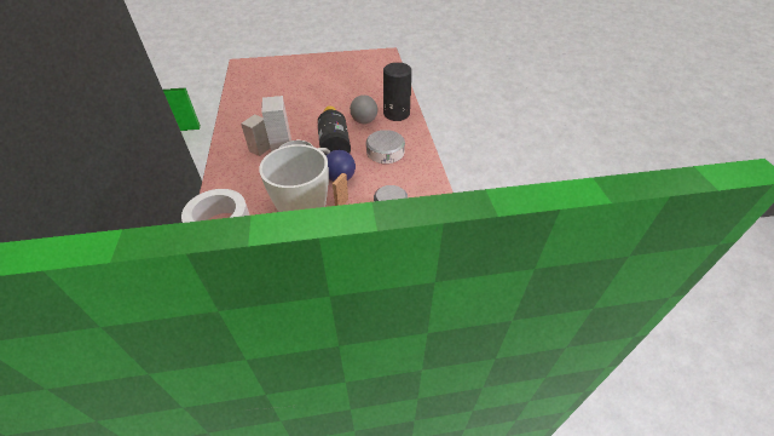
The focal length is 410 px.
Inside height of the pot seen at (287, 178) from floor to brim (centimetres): 9.5cm
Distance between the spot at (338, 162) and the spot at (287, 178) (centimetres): 10.4cm
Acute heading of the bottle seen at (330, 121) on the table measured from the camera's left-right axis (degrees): 80 deg
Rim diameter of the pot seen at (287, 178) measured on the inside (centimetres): 11.0cm
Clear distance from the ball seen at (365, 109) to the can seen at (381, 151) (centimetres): 5.8cm
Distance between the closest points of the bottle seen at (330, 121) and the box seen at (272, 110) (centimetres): 6.0cm
